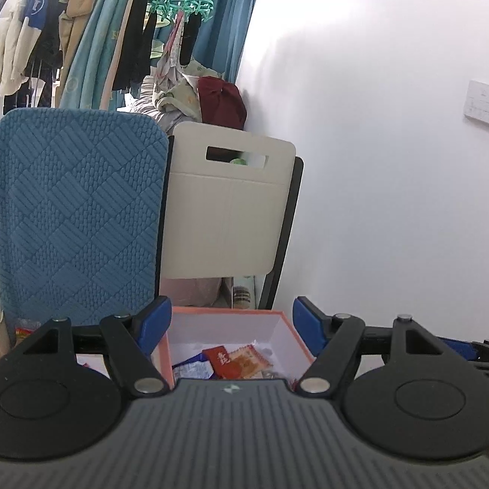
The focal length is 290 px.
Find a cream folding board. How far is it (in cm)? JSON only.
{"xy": [230, 213], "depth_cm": 65.0}
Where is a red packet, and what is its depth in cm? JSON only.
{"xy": [222, 362], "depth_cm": 60.0}
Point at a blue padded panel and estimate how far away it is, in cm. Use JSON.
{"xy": [77, 222], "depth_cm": 49.2}
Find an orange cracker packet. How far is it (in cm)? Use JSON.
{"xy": [247, 360], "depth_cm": 63.6}
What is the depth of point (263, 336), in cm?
73.1
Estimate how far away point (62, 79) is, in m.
0.95
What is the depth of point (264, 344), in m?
0.72
